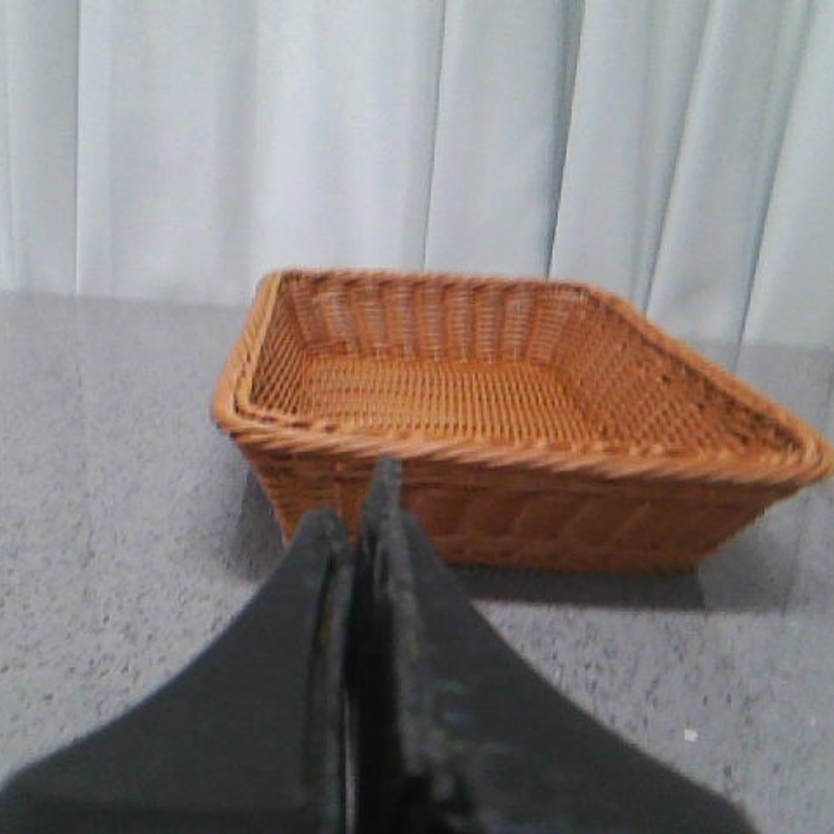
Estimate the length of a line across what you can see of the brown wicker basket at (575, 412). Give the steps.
Actual span ≈ 23.6 cm
Edges: (215, 398), (830, 447)
Span in pixels = √((830 − 215)² + (447 − 398)²) = 617 px
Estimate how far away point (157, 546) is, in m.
0.353
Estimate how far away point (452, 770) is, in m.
0.061
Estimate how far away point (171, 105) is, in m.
0.725
